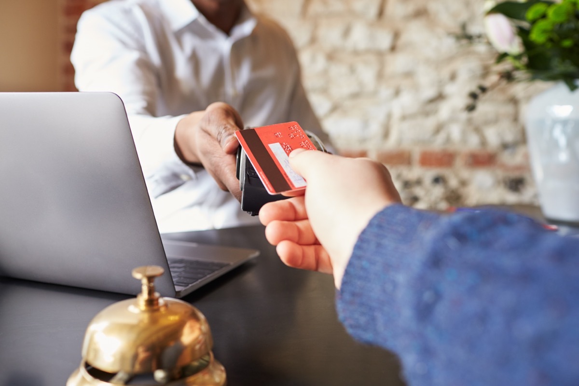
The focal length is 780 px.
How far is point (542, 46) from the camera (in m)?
0.957
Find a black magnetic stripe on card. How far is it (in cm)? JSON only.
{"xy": [265, 161], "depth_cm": 56.5}
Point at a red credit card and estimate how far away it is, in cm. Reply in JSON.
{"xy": [275, 154], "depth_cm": 57.5}
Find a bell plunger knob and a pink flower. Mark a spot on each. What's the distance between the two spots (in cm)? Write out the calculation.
Bell plunger knob: pixel (148, 286), depth ≈ 44.0 cm
Pink flower: pixel (502, 34), depth ≈ 98.0 cm
Gap across the image ≈ 43.1 cm
Depth gap = 98.0 - 44.0 = 54.0 cm
Straight-line distance = √(gap across the image² + depth gap²) = √(43.1² + 54.0²) = 69.1 cm
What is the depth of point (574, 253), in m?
0.404
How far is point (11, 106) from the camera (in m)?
0.576
